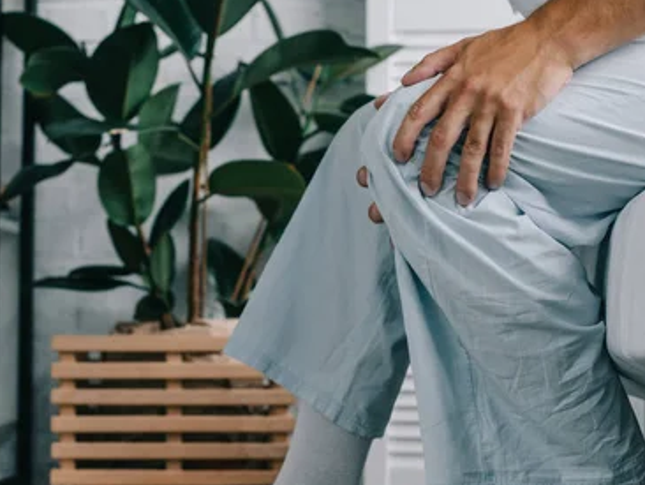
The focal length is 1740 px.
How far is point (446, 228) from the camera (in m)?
1.792
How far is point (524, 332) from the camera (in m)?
1.787
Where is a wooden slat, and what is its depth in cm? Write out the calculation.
Location: (171, 424)
Opposite edges: (51, 425), (293, 422)
Apparent span = sqrt((293 - 51)**2 + (425 - 422)**2) = 242 px
Actual span ~ 39.0 cm
Distance from the camera = focal length * actual span / apparent span = 1740 * 39.0 / 242 = 280.4 cm
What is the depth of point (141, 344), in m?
2.818
